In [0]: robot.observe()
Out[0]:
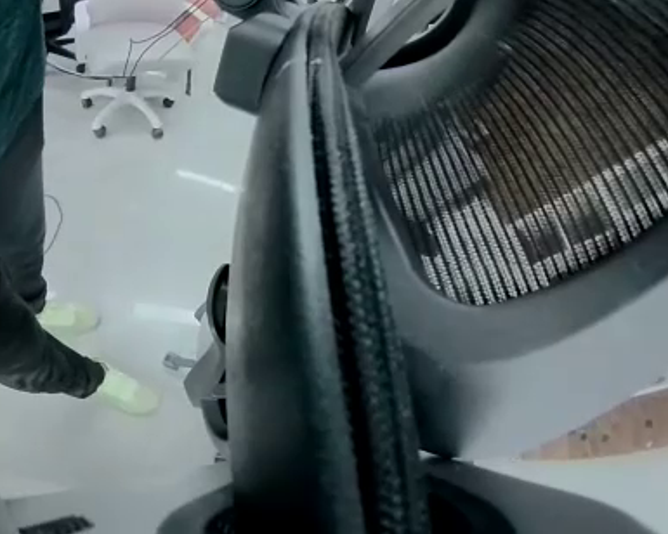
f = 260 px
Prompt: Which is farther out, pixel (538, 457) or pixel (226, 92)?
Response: pixel (538, 457)

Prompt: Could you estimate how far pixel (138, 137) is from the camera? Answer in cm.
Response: 115.8 cm

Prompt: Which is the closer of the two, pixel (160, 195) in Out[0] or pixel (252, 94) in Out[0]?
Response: pixel (252, 94) in Out[0]

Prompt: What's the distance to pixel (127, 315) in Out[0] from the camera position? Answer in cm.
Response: 83.9 cm

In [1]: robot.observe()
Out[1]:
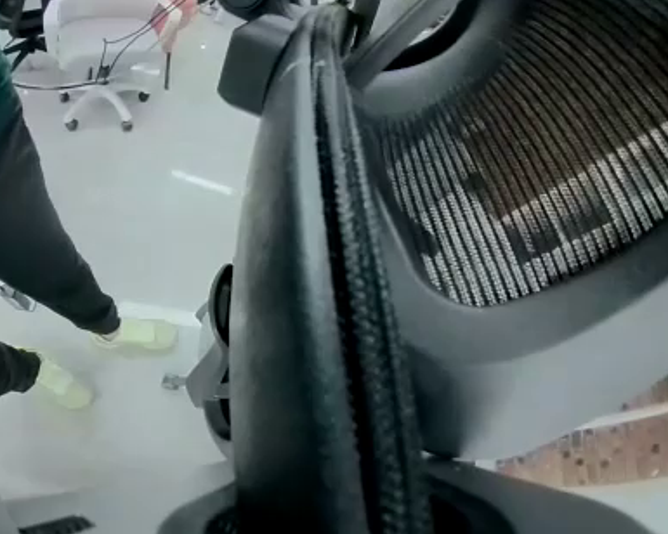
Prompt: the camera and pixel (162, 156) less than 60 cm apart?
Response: no

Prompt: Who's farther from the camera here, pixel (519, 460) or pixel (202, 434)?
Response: pixel (519, 460)

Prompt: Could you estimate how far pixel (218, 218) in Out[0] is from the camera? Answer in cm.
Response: 121.3 cm

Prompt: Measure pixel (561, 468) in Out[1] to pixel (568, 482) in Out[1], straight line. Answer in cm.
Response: 7.6 cm

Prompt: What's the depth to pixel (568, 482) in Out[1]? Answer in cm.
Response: 66.8 cm

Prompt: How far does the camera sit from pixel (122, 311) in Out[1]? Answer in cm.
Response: 82.2 cm

